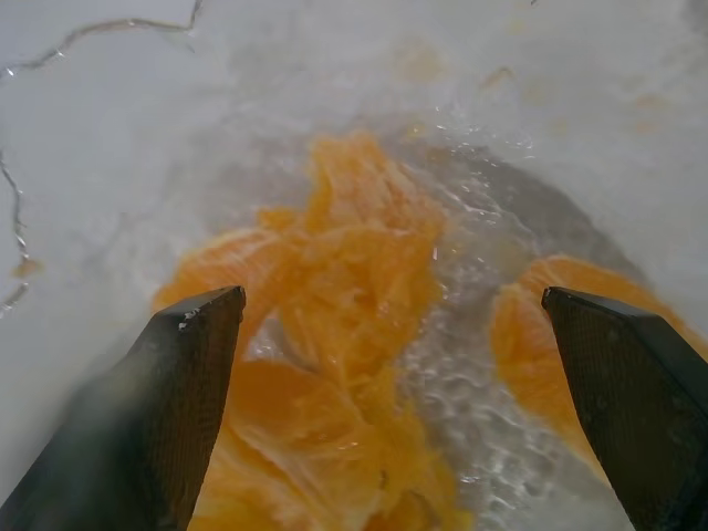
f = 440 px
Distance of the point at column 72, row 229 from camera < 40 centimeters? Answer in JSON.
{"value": true}
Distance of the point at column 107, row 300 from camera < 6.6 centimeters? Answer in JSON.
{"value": false}
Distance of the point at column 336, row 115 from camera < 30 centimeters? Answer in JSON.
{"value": true}
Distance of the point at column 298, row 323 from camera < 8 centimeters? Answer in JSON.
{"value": false}
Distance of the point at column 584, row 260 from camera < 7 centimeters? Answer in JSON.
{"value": false}
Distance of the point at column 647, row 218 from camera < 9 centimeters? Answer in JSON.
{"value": false}
